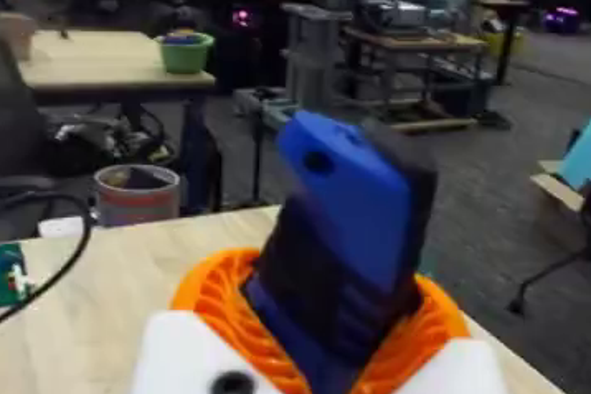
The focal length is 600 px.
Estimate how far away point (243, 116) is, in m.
4.442
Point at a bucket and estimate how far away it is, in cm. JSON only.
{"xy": [137, 188], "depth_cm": 116.2}
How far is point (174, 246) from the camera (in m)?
0.936
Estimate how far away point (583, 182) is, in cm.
203.2
